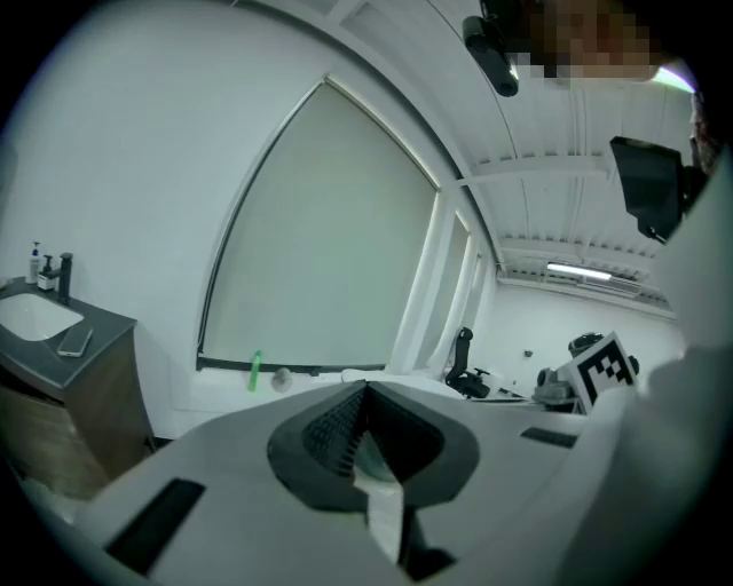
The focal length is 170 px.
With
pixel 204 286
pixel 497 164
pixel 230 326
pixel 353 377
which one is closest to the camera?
pixel 204 286

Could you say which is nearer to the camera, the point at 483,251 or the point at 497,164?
the point at 497,164

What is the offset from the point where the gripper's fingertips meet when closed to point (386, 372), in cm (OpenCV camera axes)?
(21.4, 75.8, 164.0)

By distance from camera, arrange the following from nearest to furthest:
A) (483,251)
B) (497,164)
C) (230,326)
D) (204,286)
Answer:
(204,286) < (230,326) < (497,164) < (483,251)

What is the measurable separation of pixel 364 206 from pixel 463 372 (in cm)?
247.1

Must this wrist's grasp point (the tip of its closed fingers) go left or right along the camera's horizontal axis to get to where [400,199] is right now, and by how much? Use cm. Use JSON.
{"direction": "right", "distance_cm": 30.1}

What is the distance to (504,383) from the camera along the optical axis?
3.05 meters

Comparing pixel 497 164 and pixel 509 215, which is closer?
pixel 497 164

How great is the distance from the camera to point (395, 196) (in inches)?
54.24

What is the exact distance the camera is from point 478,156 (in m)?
1.44

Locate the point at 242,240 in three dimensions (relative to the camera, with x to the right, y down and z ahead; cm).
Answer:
(-64.1, -28.9, 77.1)

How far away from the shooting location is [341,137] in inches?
38.10

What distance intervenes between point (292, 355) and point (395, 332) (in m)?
1.01

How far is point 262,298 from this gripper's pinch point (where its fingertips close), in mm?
978

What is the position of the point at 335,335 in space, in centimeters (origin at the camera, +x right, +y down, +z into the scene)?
(-22.5, 29.3, 125.0)

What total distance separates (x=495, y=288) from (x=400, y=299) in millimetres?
3453

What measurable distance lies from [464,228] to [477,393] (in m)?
2.36

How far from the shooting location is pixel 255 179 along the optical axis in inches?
28.98

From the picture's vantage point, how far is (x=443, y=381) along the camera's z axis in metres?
2.25

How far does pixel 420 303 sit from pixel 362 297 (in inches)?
26.68

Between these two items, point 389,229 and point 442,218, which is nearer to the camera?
point 389,229

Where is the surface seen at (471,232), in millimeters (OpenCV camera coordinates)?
(1673, -1008, 2420)

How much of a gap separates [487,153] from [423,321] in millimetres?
2002

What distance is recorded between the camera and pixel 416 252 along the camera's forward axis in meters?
1.69

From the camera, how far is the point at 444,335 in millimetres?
2424

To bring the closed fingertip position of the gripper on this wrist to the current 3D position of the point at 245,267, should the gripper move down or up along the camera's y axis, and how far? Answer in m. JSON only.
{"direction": "up", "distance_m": 0.208}

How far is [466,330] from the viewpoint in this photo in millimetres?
2323
